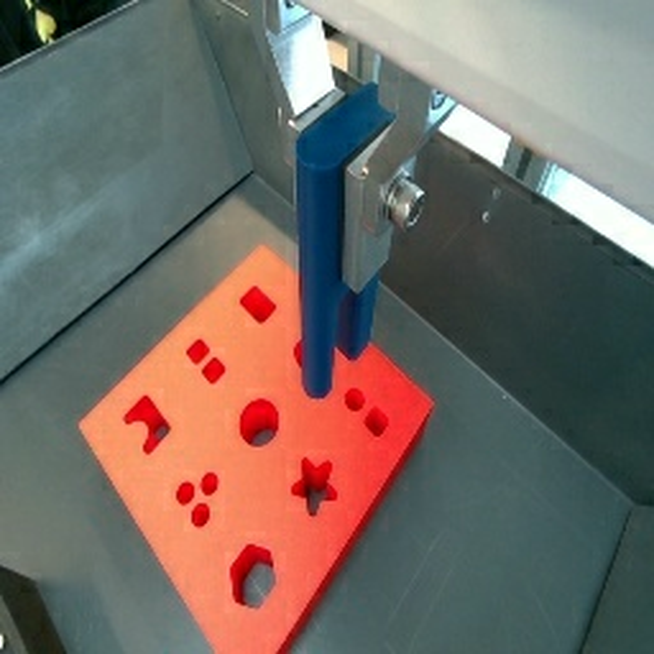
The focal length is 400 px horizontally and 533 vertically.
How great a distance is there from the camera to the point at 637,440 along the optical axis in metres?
0.346

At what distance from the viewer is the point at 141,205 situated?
0.503m

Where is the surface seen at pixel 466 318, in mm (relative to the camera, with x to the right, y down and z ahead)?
(157, -7, 427)

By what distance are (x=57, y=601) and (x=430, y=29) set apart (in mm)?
421

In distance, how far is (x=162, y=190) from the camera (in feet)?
1.692

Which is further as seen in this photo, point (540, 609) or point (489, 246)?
point (489, 246)

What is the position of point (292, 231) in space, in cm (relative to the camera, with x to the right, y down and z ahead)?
(-3.6, -9.5, 52.9)

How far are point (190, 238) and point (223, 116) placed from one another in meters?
0.144

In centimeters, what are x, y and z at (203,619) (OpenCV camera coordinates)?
(-8.5, 15.9, 28.7)

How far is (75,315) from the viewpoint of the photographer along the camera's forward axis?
0.462 meters

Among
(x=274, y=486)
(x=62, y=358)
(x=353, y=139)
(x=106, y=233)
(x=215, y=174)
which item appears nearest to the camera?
(x=353, y=139)

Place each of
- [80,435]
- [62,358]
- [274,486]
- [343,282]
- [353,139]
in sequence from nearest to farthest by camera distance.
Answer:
[353,139] < [343,282] < [274,486] < [80,435] < [62,358]

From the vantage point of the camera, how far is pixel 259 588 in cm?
33.3

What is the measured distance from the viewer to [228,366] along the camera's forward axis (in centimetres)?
38.1

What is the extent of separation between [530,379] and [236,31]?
46.7 cm

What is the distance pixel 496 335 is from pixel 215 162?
1.311ft

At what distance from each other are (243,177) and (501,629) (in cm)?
50.2

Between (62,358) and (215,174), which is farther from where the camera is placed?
(215,174)

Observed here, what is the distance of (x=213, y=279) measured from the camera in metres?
0.493

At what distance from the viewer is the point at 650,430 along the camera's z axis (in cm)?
33.6

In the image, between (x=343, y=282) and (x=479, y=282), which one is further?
(x=479, y=282)

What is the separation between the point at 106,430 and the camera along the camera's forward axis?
1.154ft

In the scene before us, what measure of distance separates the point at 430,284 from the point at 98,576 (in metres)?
0.387
